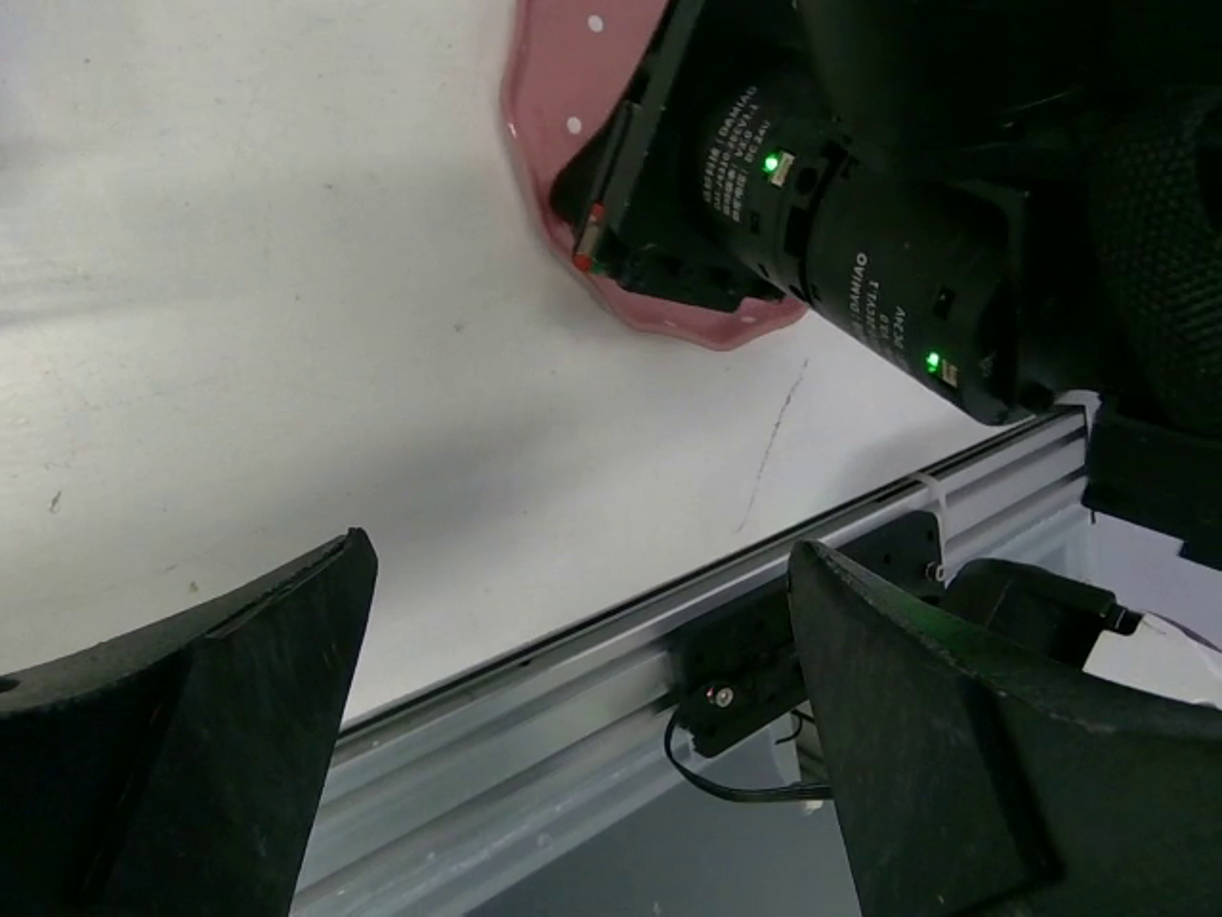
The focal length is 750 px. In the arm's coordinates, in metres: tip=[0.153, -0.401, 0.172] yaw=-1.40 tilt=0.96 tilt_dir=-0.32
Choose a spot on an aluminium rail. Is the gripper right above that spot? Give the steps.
Aluminium rail: pixel (629, 652)
Going straight down, the gripper lands at: (356, 482)
Offset right in the picture ≈ 0.125 m
Offset up in the picture ≈ -0.087 m
Picture right, in the arm's axes = (cos(yaw), sin(yaw)) = (cos(-1.40), sin(-1.40)) = (0.170, -0.985)
Picture up, in the arm's axes = (-sin(yaw), cos(yaw)) = (0.985, 0.170)
Move = offset right × picture right + offset up × picture up = 0.125 × (0.170, -0.985) + (-0.087) × (0.985, 0.170) = (-0.064, -0.138) m
Target = tip + move = (0.153, -0.401) + (-0.064, -0.138) = (0.089, -0.539) m
Distance to move = √((-0.064)² + (-0.138)²) = 0.152 m
Lined up (within 0.02 m)? 0.152 ≥ 0.02, so no
